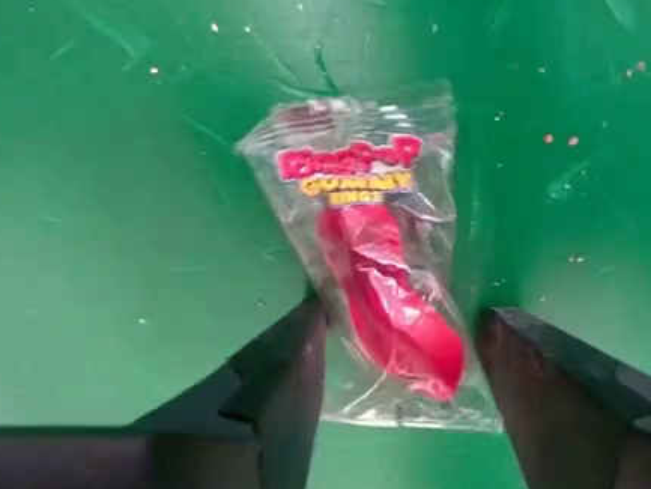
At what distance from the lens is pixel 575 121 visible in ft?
0.261

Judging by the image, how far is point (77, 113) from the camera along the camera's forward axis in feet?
0.319

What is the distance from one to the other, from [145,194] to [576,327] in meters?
0.093

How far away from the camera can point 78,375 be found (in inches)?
5.21

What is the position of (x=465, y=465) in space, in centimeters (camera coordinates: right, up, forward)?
(3.6, -5.7, 12.2)

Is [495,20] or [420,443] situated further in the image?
[420,443]

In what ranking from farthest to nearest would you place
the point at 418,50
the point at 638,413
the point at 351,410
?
the point at 351,410, the point at 418,50, the point at 638,413

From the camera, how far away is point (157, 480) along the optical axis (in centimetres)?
3.8

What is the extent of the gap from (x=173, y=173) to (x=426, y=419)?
0.079m

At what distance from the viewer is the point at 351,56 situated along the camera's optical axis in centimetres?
8.2

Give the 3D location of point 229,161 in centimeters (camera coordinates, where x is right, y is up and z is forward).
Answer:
(-1.8, 1.6, 9.5)

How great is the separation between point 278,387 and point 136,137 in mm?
58

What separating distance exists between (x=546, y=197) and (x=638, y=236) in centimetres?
1.9

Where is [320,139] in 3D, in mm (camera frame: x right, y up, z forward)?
(-1, 18, 86)

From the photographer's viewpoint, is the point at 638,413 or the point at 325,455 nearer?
the point at 638,413

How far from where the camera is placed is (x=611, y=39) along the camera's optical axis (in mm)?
73

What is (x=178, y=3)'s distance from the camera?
8.4 cm

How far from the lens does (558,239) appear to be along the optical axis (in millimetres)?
90

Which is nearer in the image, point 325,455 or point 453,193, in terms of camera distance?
point 453,193

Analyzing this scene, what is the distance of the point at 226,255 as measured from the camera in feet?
0.346

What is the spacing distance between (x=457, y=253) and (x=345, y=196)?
25 millimetres

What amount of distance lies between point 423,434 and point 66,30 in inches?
4.43

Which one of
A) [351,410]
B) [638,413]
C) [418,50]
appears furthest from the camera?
[351,410]
